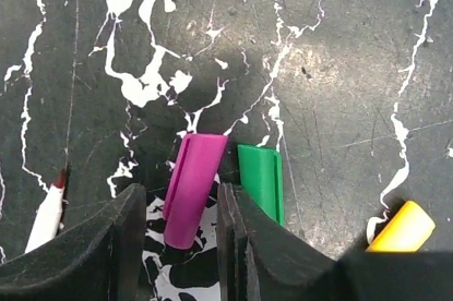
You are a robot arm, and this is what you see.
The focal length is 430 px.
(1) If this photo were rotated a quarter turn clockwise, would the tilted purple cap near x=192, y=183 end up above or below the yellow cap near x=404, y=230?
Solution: above
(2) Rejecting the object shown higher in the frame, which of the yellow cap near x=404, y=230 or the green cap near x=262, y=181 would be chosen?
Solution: the yellow cap
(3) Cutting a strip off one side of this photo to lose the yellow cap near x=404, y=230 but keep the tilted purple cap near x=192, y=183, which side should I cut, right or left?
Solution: right
